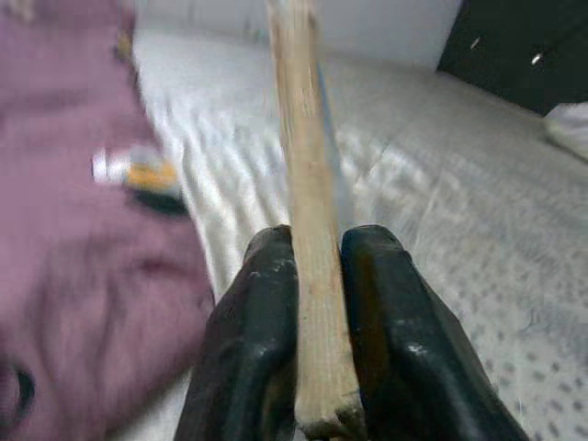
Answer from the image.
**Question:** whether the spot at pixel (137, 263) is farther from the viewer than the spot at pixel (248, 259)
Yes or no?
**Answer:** Yes.

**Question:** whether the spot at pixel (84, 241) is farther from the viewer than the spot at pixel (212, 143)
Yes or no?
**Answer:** No.

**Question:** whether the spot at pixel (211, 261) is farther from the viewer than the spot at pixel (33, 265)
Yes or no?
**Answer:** Yes.

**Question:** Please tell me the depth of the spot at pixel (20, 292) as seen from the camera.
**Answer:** Its depth is about 151 mm.

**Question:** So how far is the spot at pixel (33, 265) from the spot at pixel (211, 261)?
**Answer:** It comes to 137 mm.

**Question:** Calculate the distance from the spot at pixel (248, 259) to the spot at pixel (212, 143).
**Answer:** Around 426 mm.

